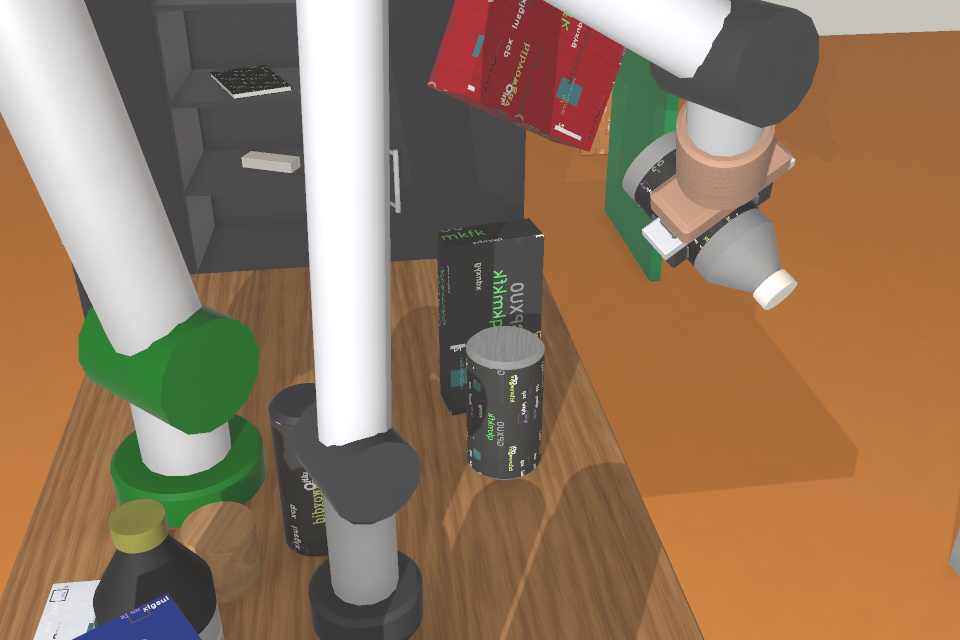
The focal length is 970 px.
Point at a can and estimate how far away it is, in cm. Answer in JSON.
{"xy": [504, 402], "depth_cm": 80.1}
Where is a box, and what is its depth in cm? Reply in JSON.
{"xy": [484, 291], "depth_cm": 87.4}
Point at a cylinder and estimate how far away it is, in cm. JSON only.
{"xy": [226, 547], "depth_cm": 70.0}
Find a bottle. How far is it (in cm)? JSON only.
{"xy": [155, 570], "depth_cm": 54.0}
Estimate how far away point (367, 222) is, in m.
0.540
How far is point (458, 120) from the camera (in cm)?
212.0
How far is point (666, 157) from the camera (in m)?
0.729
